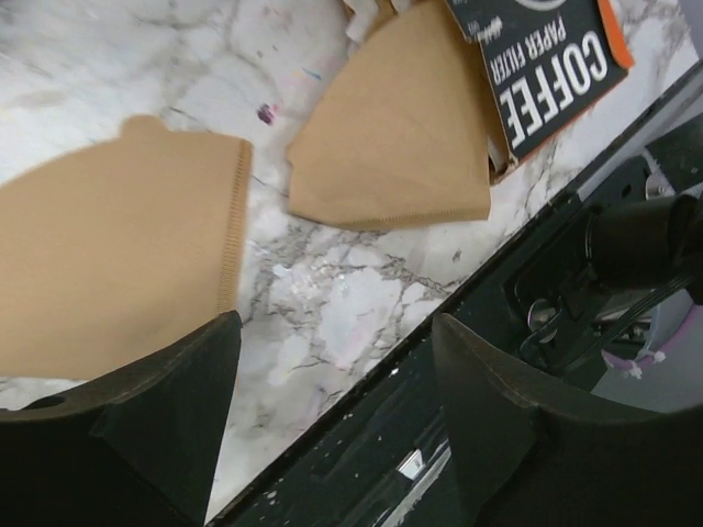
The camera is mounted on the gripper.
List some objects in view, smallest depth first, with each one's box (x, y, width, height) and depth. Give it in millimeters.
brown paper coffee filter: [0, 116, 252, 264]; 176 mm
brown paper coffee filter: [288, 0, 202, 229]; 222 mm
black coffee filter box: [446, 0, 188, 170]; 235 mm

